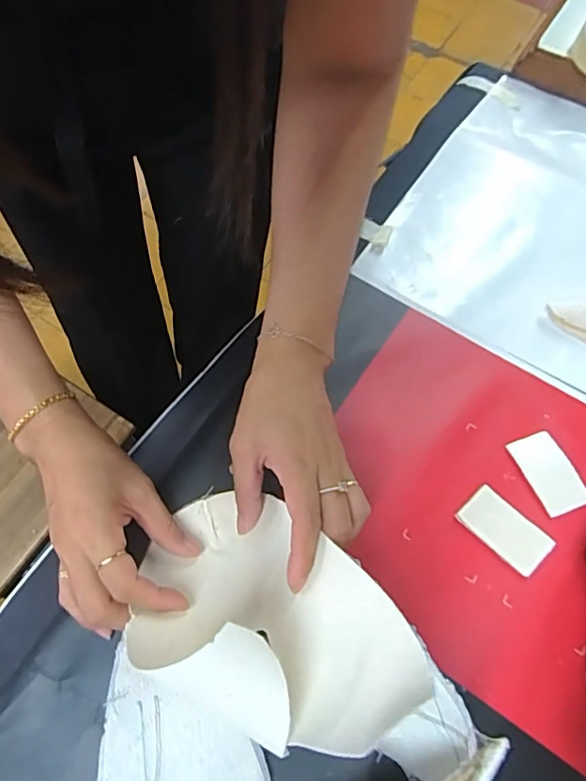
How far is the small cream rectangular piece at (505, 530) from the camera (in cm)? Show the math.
Edge pixels: (468, 499), (542, 562)
Real size: about 6.5 cm
Size in pixels = sqrt((542 - 468)^2 + (562 - 499)^2) = 97 px
Focal length: about 530 px
Distance = focal length * real size / size in pixels = 530 * 6.5 / 97 = 35.5 cm
